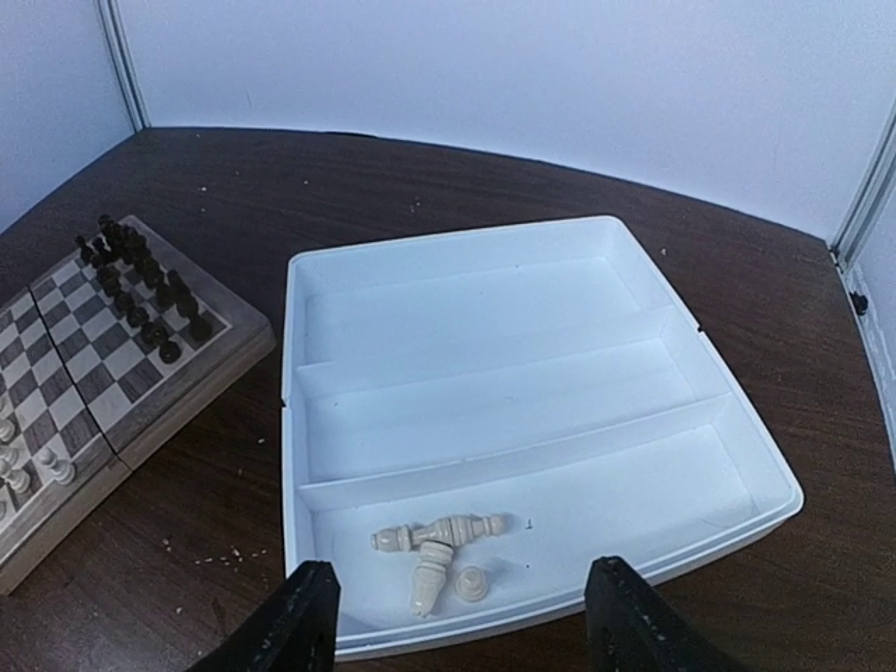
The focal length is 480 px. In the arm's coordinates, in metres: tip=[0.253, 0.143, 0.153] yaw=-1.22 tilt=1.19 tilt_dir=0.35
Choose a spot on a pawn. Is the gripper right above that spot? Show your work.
Pawn: pixel (60, 468)
Going straight down, the gripper lands at: (465, 654)
Error right in the image ~ -0.260 m
Error up in the image ~ 0.072 m
Image right, in the arm's axes = (cos(yaw), sin(yaw)) = (cos(-1.22), sin(-1.22)) = (0.344, -0.939)
Image up, in the arm's axes = (-sin(yaw), cos(yaw)) = (0.939, 0.344)
Move = error right * image right + error up * image up = -0.260 * (0.344, -0.939) + 0.072 * (0.939, 0.344) = (-0.022, 0.269) m
New position = tip + move = (0.253, 0.143) + (-0.022, 0.269) = (0.231, 0.412) m
Distance to move = sqrt((-0.022)**2 + 0.269**2) = 0.270 m
Lined up (within 0.02 m)? 0.270 >= 0.02, so no
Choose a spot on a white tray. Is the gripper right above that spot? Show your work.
White tray: pixel (521, 371)
Going straight down, the gripper lands at: (465, 654)
Error right in the image ~ 0.041 m
Error up in the image ~ 0.178 m
Image right, in the arm's axes = (cos(yaw), sin(yaw)) = (cos(-1.22), sin(-1.22)) = (0.344, -0.939)
Image up, in the arm's axes = (-sin(yaw), cos(yaw)) = (0.939, 0.344)
Move = error right * image right + error up * image up = 0.041 * (0.344, -0.939) + 0.178 * (0.939, 0.344) = (0.181, 0.023) m
New position = tip + move = (0.253, 0.143) + (0.181, 0.023) = (0.434, 0.166) m
Distance to move = sqrt(0.181**2 + 0.023**2) = 0.182 m
Lined up (within 0.02 m)? 0.182 >= 0.02, so no
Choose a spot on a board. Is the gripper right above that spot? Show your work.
Board: pixel (91, 395)
Going straight down, the gripper lands at: (465, 654)
Error right in the image ~ -0.263 m
Error up in the image ~ 0.132 m
Image right, in the arm's axes = (cos(yaw), sin(yaw)) = (cos(-1.22), sin(-1.22)) = (0.344, -0.939)
Image up, in the arm's axes = (-sin(yaw), cos(yaw)) = (0.939, 0.344)
Move = error right * image right + error up * image up = -0.263 * (0.344, -0.939) + 0.132 * (0.939, 0.344) = (0.033, 0.292) m
New position = tip + move = (0.253, 0.143) + (0.033, 0.292) = (0.286, 0.435) m
Distance to move = sqrt(0.033**2 + 0.292**2) = 0.294 m
Lined up (within 0.02 m)? 0.294 >= 0.02, so no
